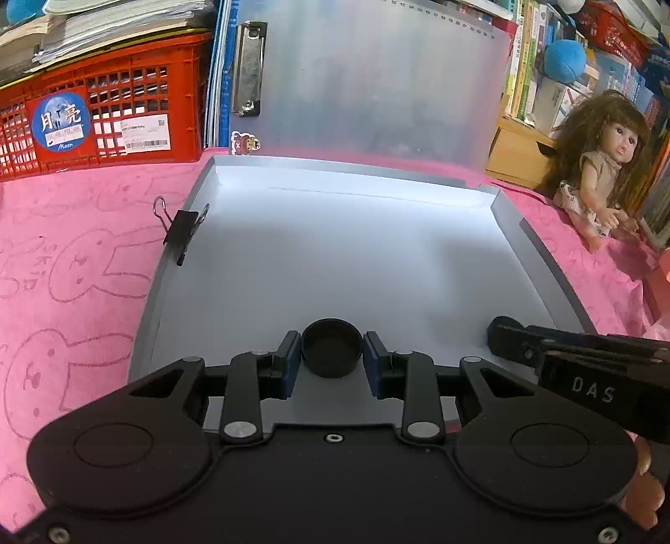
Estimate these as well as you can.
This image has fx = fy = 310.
From where this photo was taken, how far away is the spot at pixel [345, 282]?
A) 0.114 meters
B) 0.212 meters
C) 0.061 meters
=> B) 0.212 meters
From where this photo was taken, how far away is the spot at pixel [505, 31]?
A) 1.499 meters
B) 0.263 meters
C) 0.839 meters
D) 0.470 meters
=> B) 0.263 meters
From where this photo was taken, how far away is the spot at pixel [158, 245]?
A) 0.608 meters
B) 0.213 meters
C) 0.360 meters
D) 1.027 meters
=> B) 0.213 meters
From where this photo was taken, how far away is the spot at pixel [115, 140]?
A) 0.155 meters
B) 0.089 meters
C) 0.478 meters
D) 0.273 meters
=> D) 0.273 meters
From where this photo was taken, how far away is the spot at pixel [521, 322]?
A) 0.438 meters
B) 0.902 meters
C) 0.104 meters
D) 0.213 meters
=> D) 0.213 meters
From where this photo was taken, how far away is the spot at pixel [482, 419]?
A) 0.252 meters
B) 0.095 meters
C) 0.059 meters
D) 0.155 meters
=> C) 0.059 meters
